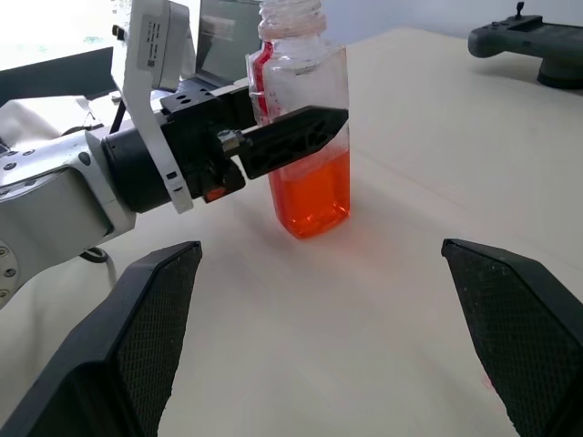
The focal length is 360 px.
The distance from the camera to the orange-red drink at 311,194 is 10.5 inches.
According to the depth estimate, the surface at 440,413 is 6.6 inches from the camera.
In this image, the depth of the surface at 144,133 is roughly 7.1 inches.
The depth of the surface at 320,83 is 8.4 inches.
